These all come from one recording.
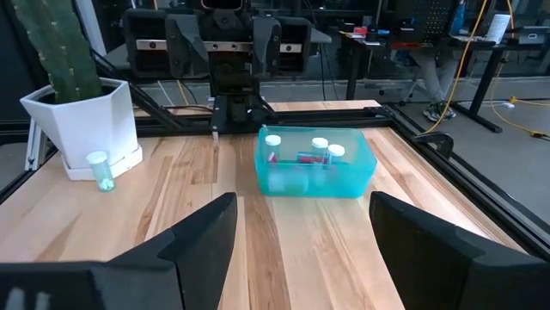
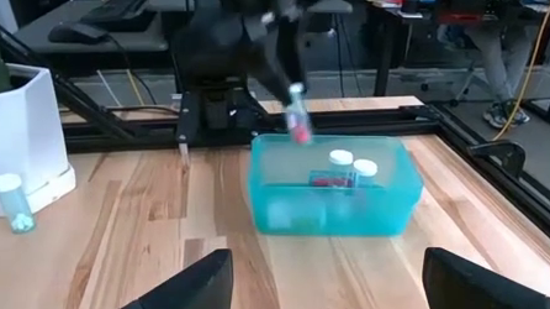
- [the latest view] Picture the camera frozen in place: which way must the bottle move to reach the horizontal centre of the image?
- right
